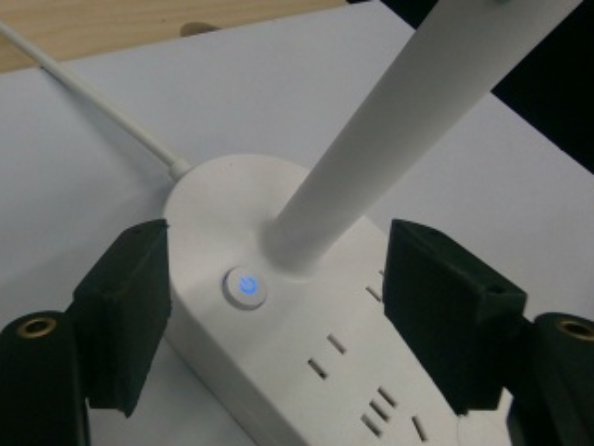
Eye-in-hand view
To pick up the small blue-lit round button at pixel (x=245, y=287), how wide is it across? 1.5 cm or so.
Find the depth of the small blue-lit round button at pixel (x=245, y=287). Roughly 14.0 cm from the viewpoint.
